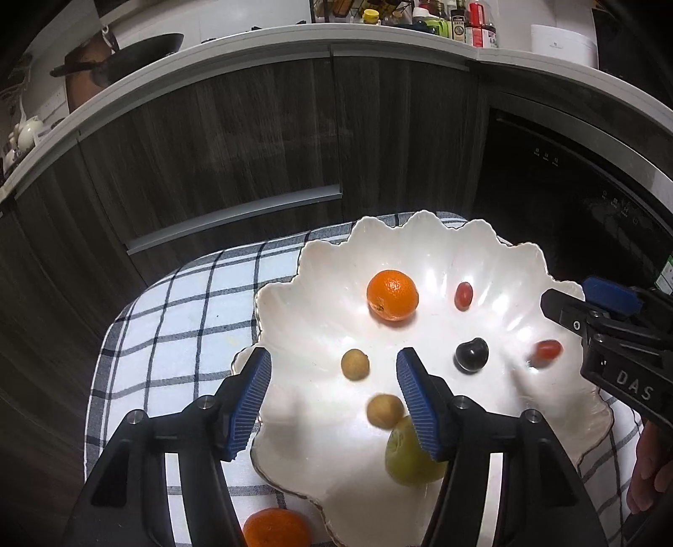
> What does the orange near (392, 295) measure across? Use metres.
approximately 0.045 metres
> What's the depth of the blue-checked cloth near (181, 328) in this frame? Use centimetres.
approximately 24.7 centimetres
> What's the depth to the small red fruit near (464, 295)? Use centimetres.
approximately 23.0 centimetres
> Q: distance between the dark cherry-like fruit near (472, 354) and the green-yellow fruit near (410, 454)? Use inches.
approximately 3.9 inches
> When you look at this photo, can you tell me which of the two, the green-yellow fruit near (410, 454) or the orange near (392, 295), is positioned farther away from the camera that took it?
the orange
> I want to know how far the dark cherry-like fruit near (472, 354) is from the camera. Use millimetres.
approximately 178 millimetres
